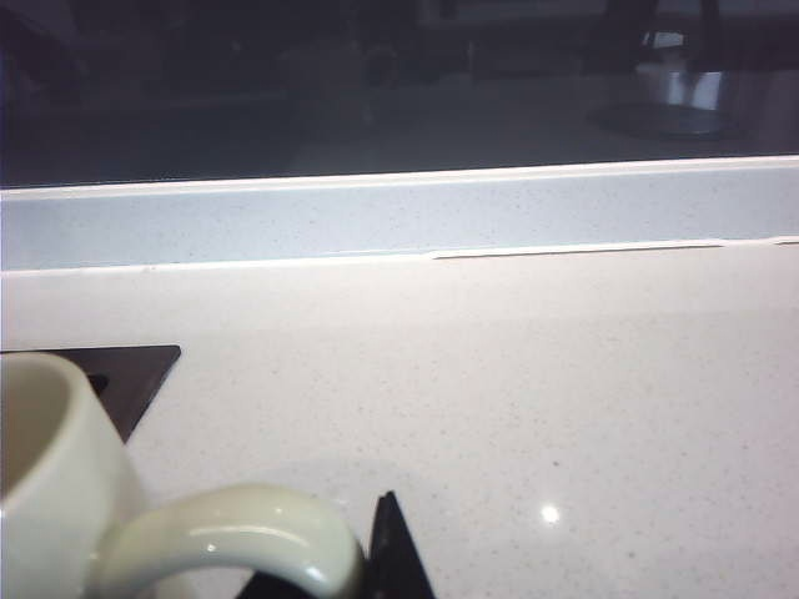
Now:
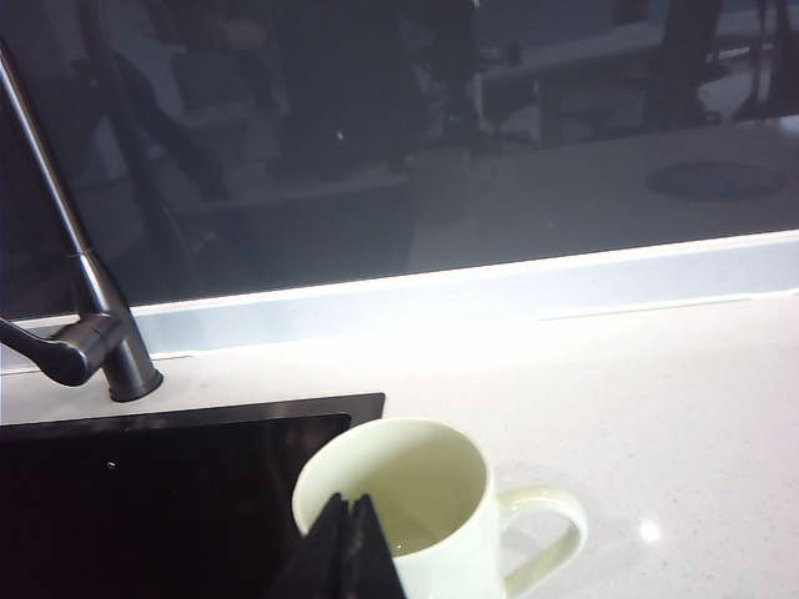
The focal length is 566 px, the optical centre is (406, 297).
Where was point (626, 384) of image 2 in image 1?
[552, 348]
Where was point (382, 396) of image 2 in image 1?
[175, 350]
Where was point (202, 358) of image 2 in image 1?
out of view
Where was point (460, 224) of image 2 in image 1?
[333, 105]
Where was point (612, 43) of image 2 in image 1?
out of view
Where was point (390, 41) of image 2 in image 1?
out of view
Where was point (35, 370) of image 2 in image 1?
out of view
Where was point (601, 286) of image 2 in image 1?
[526, 214]
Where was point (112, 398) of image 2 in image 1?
out of view
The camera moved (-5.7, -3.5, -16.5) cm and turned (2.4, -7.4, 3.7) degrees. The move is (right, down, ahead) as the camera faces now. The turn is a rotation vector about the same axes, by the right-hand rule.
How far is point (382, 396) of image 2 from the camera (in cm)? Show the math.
In image 1: (175, 350)
Lens distortion: small
With the camera's turn undone = (175, 350) rotated by (-2.4, 7.4, -3.7) degrees = (260, 383)
Shift in x = 260 - 382 = -122 px
Pixels from centre = 260 - 406 = -146 px
Depth = (focal length * move right - pixels from centre * move ahead) / shift = (566 * (-5.7) - (-146) * (-16.5)) / (-122) = (-3226.2 - 2409) / (-122) = -5635.2 / (-122) = 46.2 cm
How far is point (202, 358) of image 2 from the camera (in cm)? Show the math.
In image 1: out of view, so can't triangulate
Depth ≈ 58.4 cm
